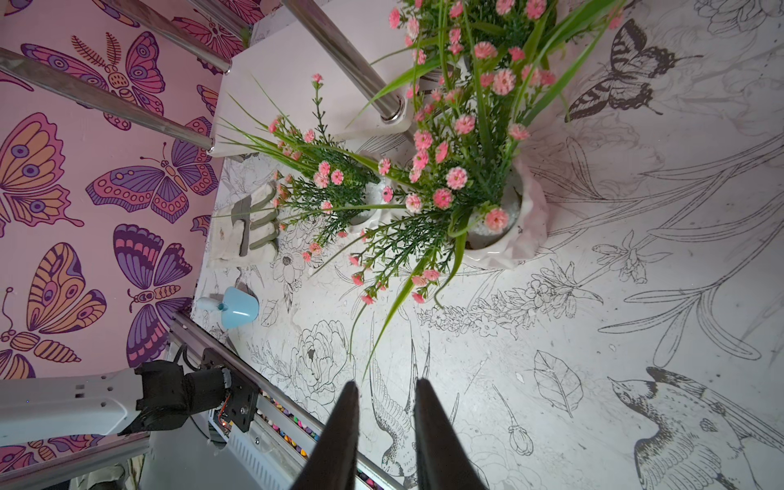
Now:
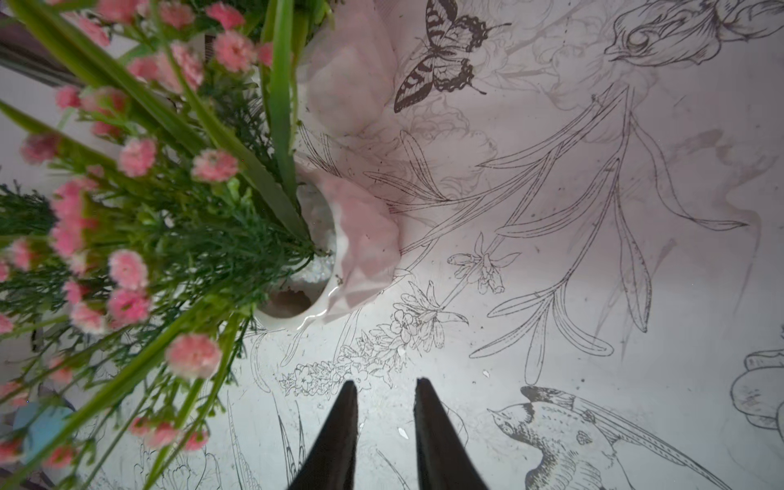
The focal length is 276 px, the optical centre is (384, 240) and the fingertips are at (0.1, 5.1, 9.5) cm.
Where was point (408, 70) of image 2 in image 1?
[585, 89]
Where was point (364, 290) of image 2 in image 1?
[523, 250]
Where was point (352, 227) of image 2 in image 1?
[534, 197]
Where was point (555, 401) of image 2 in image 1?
[683, 387]
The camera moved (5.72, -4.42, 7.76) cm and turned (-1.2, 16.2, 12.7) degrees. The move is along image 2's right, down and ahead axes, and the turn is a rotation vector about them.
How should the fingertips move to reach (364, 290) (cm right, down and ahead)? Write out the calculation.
In image 1: (523, 250)
Lens distortion: small
With the camera's turn undone = (523, 250) rotated by (1.2, -16.2, -12.7) degrees = (434, 224)
Disparity in x = 434 - 364 = 70 px
Pixels from centre = 434 - 384 = 50 px
Depth = (focal length · move right - pixels from centre · move ahead) / disparity = (276 · 5.72 - 50 · 7.76) / 70 = (1578.72 - 388) / 70 = 1190.72 / 70 = 17.0 cm
Right of the camera ≈ -1.2 cm
Down from the camera ≈ 2.9 cm
From the fingertips = (right, down, depth) - fingertips = (-1.2, 2.9, 17.0) - (0.1, 5.1, 9.5) = (-1.3, -2.2, 7.5) cm
Between the fingers? no
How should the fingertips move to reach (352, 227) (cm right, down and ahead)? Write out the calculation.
In image 1: (534, 197)
Lens distortion: small
With the camera's turn undone = (534, 197) rotated by (1.2, -16.2, -12.7) degrees = (433, 175)
Disparity in x = 433 - 352 = 81 px
Pixels from centre = 433 - 384 = 49 px
Depth = (focal length · move right - pixels from centre · move ahead) / disparity = (276 · 5.72 - 49 · 7.76) / 81 = (1578.72 - 380.24) / 81 = 1198.48 / 81 = 14.8 cm
Right of the camera = (x - centre x) · depth / focal length = (352 - 384) · 14.8 / 276 = -1.7 cm
Down from the camera = (y - centre y) · depth / focal length = (227 - 240) · 14.8 / 276 = -0.7 cm
From the fingertips = (right, down, depth) - fingertips = (-1.7, -0.7, 14.8) - (0.1, 5.1, 9.5) = (-1.8, -5.8, 5.3) cm
Between the fingers? no
